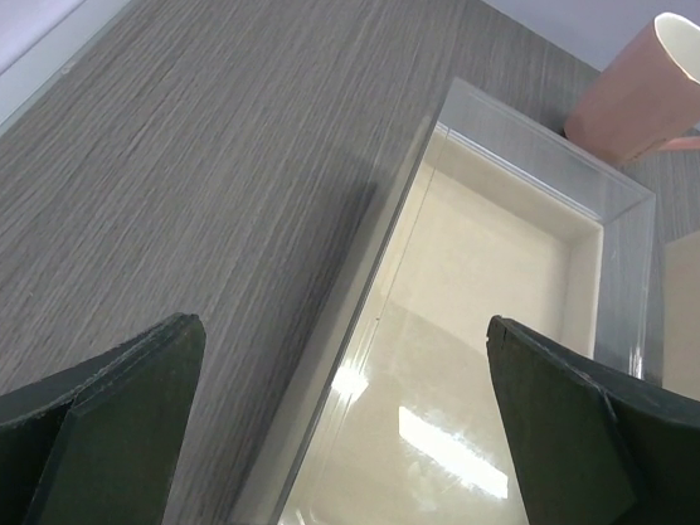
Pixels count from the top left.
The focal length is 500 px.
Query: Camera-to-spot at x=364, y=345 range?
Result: About 24.1 centimeters.
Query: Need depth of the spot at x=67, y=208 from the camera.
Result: About 26.4 centimeters.
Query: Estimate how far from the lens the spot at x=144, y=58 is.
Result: About 32.5 centimeters.
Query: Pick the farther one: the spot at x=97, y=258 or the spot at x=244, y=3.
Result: The spot at x=244, y=3.
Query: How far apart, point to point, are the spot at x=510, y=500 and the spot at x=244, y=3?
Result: About 38.1 centimeters.
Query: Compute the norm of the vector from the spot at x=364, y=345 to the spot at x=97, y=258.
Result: About 14.6 centimeters.
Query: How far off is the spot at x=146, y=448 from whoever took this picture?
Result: About 10.9 centimeters.
